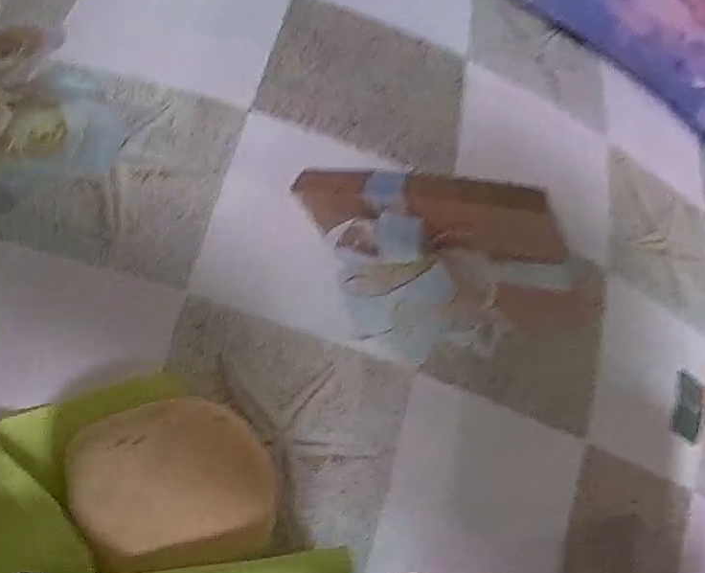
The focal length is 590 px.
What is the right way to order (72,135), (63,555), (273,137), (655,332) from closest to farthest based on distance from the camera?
(63,555) → (72,135) → (273,137) → (655,332)

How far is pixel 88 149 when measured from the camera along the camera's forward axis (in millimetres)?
151

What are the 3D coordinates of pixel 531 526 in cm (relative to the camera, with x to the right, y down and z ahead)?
(5.7, 6.8, 16.3)

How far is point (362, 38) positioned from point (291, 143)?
0.056 metres

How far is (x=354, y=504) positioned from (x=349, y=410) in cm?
2.5

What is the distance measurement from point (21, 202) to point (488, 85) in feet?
0.536

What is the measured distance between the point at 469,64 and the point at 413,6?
1.23 inches

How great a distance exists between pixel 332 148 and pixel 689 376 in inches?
6.26

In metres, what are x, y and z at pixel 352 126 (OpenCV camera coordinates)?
(0.002, -0.051, 0.182)

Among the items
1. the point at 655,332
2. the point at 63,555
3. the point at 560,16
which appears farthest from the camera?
the point at 560,16

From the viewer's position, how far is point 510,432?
0.169 metres

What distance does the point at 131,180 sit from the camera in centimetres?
15.3

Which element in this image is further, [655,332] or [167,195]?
[655,332]

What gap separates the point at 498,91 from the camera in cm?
21.1

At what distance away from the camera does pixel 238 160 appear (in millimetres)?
165

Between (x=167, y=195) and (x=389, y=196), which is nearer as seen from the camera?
(x=167, y=195)

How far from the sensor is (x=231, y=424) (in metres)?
0.130

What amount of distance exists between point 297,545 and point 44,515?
0.210ft

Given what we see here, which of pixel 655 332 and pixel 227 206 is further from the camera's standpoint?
pixel 655 332

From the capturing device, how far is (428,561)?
149 millimetres

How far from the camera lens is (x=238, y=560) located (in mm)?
115

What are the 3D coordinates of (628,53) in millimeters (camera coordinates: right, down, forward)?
(133, -115, 241)

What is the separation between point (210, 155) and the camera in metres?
0.163
